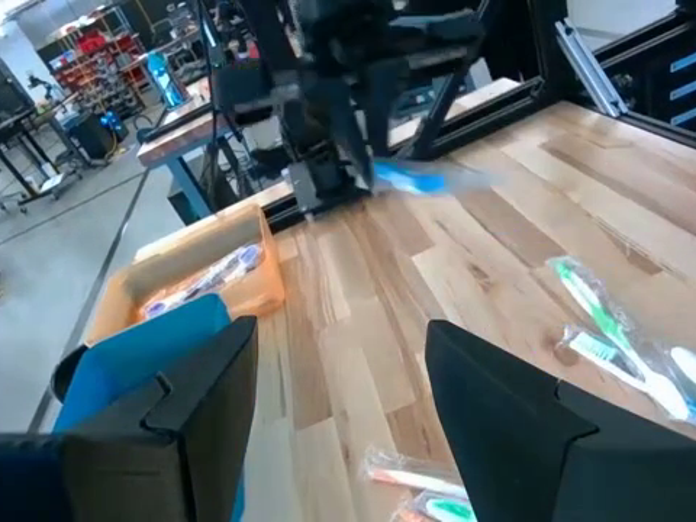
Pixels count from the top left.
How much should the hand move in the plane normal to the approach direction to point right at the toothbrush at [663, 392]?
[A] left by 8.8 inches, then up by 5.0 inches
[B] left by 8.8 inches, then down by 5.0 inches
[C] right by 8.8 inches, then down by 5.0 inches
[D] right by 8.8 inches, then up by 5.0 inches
[C] right by 8.8 inches, then down by 5.0 inches
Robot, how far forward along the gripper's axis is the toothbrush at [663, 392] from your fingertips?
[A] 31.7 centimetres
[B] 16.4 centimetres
[B] 16.4 centimetres
